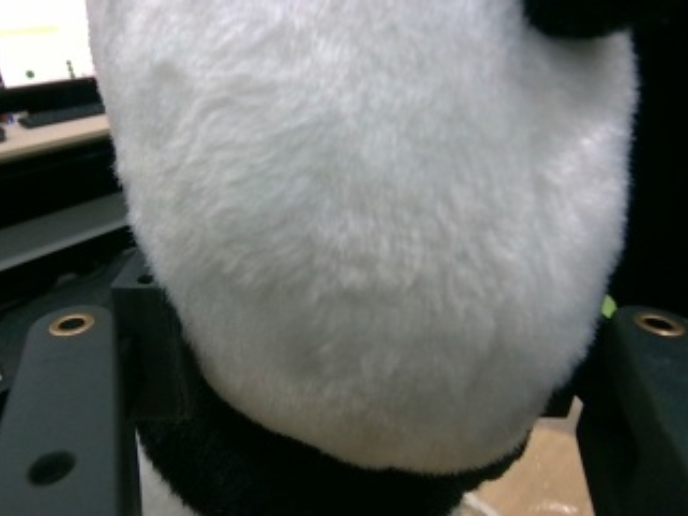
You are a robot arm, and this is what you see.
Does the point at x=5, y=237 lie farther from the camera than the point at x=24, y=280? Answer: no
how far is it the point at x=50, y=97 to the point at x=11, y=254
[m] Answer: approximately 0.58 metres
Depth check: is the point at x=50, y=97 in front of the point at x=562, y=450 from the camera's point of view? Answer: no
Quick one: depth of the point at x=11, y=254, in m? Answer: approximately 1.58 metres
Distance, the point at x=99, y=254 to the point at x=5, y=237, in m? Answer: approximately 0.47 metres
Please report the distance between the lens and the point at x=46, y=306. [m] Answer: approximately 1.76 metres
